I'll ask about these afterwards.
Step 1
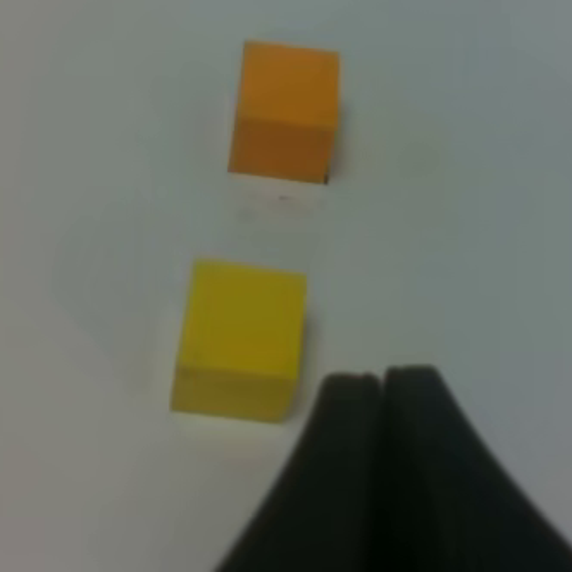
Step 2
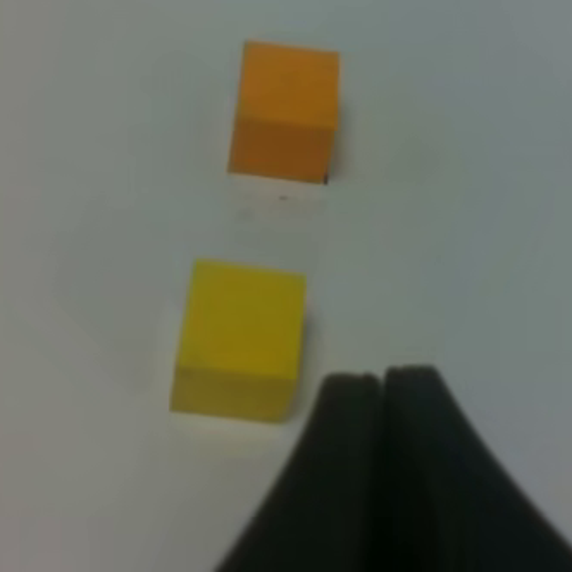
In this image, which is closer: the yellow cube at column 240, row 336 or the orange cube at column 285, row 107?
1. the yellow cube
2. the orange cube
1. the yellow cube

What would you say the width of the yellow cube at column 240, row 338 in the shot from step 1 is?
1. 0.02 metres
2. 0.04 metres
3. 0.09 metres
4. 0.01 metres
2. 0.04 metres

